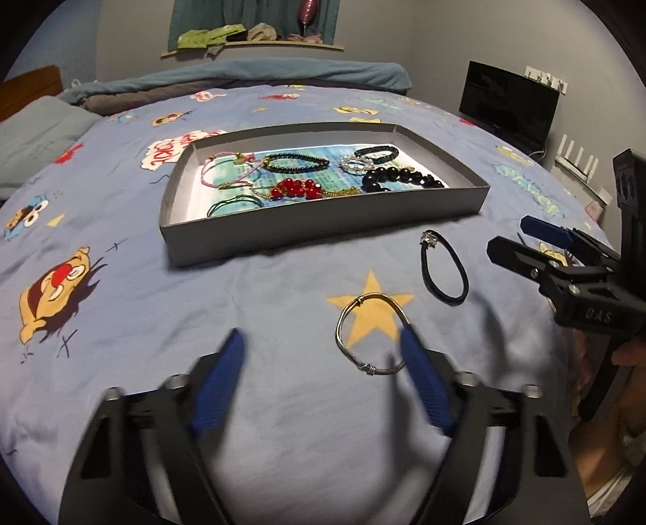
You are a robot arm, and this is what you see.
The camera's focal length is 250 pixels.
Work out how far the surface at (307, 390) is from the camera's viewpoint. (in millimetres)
107 millimetres
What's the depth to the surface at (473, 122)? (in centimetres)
129.2 centimetres
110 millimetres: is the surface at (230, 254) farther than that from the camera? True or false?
true
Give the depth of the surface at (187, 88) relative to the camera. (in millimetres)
727 millimetres
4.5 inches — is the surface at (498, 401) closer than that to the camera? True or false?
true
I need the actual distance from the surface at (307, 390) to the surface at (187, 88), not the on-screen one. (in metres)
1.167 metres
